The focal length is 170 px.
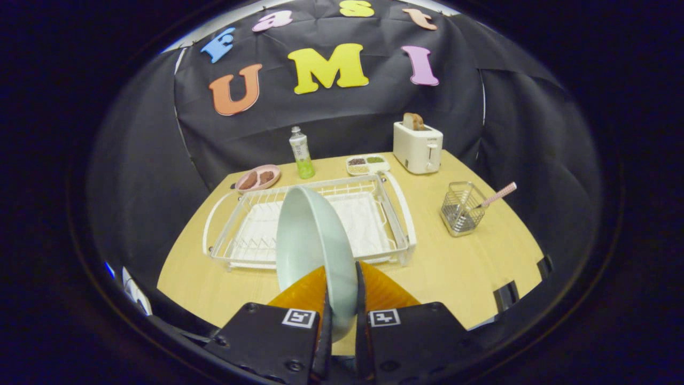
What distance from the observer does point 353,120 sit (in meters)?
0.72

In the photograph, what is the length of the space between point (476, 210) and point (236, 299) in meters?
0.55

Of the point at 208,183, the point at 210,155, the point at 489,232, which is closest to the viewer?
the point at 489,232

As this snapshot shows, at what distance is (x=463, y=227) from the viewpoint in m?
0.31

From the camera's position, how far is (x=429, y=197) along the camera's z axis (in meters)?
0.46

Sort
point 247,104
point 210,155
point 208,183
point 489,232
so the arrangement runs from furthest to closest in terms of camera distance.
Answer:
point 208,183 → point 210,155 → point 247,104 → point 489,232

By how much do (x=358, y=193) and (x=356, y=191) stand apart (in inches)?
0.90

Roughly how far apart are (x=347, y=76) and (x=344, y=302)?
0.86 meters

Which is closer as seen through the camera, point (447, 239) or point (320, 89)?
point (447, 239)

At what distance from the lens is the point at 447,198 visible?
1.174ft

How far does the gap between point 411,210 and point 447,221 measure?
103 mm

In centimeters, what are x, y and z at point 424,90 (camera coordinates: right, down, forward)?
(38.5, -61.2, 63.0)

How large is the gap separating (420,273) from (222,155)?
1032 mm

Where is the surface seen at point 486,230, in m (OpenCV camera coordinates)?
(0.352, 0.098, 0.318)

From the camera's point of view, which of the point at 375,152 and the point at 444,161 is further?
the point at 375,152

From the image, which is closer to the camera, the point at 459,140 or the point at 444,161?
the point at 444,161

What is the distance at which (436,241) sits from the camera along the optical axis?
0.33m

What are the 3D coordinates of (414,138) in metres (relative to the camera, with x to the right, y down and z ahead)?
(0.217, -0.213, 0.491)

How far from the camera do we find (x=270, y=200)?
0.52 metres

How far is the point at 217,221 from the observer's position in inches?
18.05

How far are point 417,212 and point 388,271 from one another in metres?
0.20

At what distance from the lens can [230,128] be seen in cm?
65.3

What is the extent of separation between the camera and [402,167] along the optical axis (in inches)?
24.96
